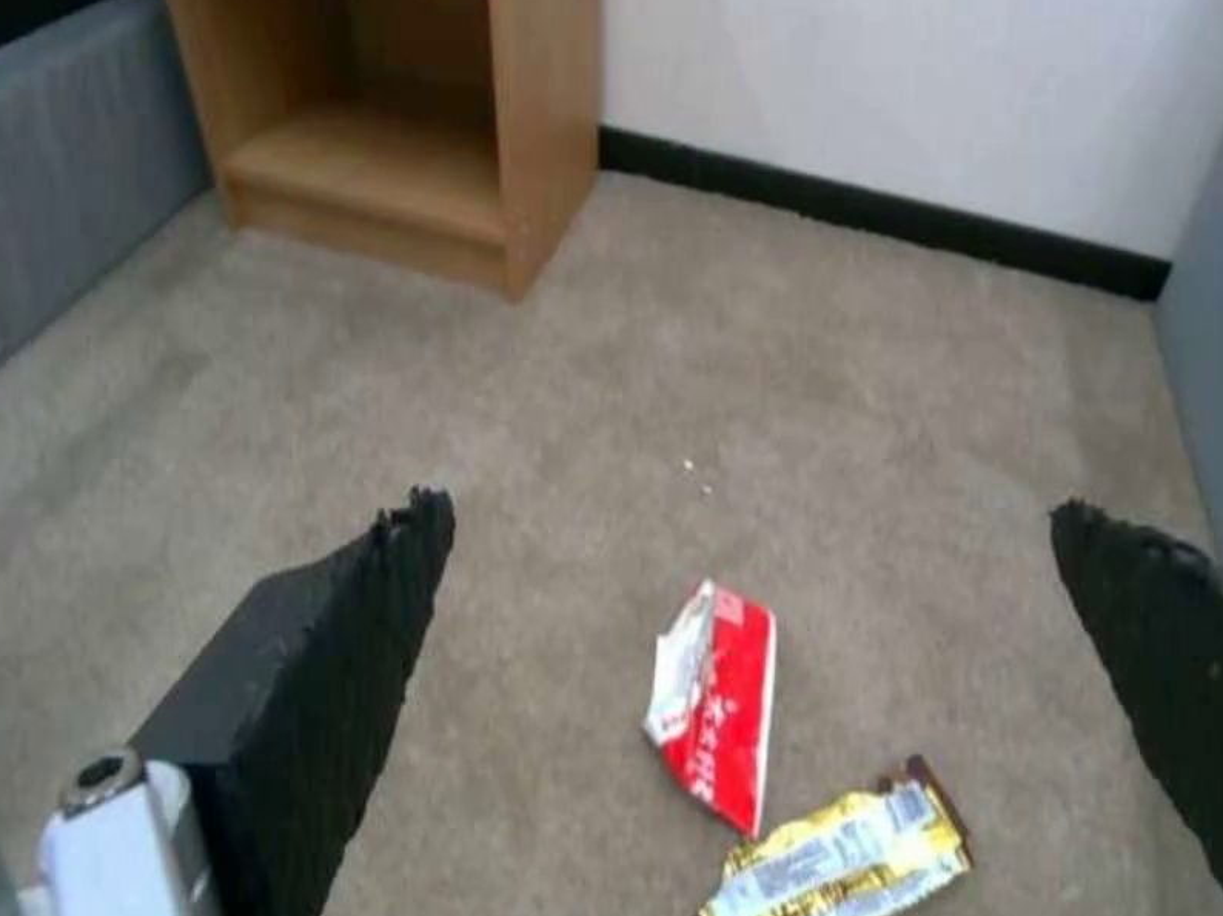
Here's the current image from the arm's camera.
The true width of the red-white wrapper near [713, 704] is 9 cm.
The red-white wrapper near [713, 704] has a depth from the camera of 59 cm.
